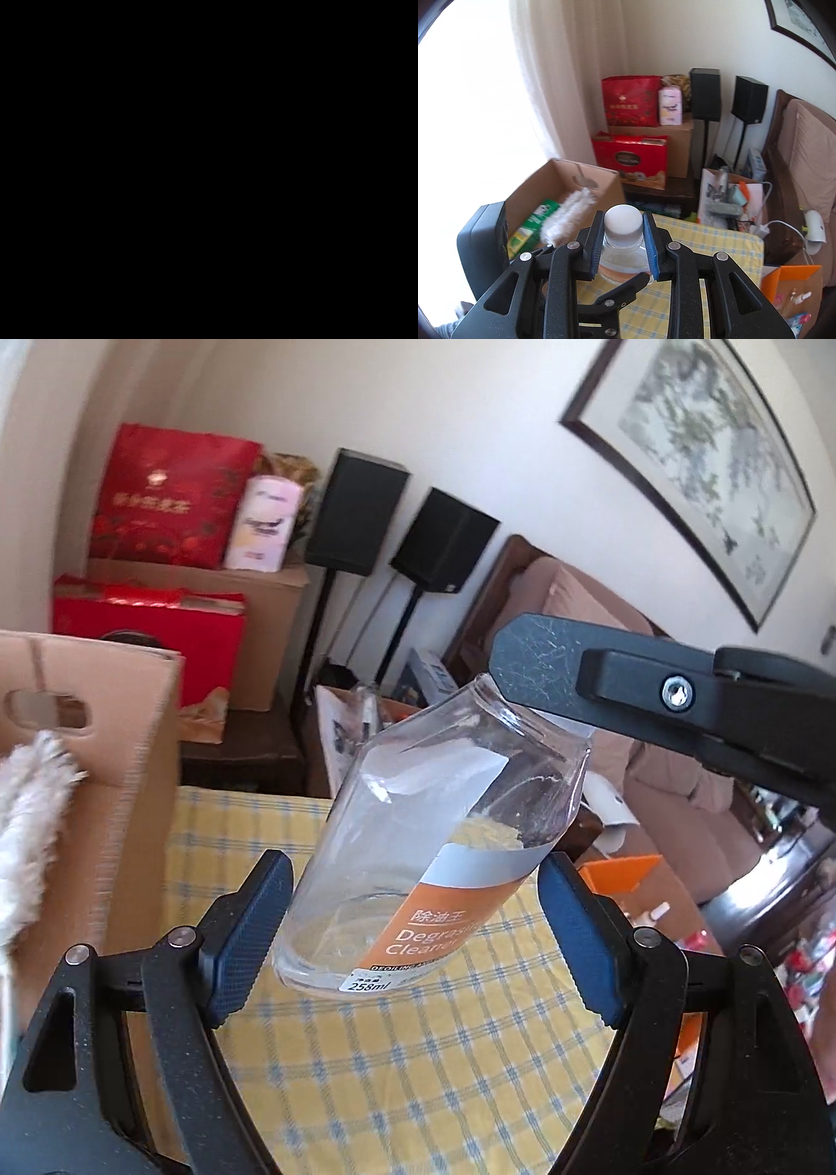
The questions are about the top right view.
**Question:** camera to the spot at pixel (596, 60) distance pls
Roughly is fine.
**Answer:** I'd say 0.52 meters.

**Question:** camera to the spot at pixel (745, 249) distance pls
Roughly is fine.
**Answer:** I'd say 0.28 meters.

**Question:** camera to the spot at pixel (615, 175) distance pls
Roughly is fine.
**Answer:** I'd say 0.35 meters.

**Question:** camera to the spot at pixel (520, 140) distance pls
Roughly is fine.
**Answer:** I'd say 0.43 meters.

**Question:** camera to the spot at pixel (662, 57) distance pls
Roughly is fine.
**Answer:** I'd say 0.71 meters.

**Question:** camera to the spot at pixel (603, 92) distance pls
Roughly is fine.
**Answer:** I'd say 0.61 meters.

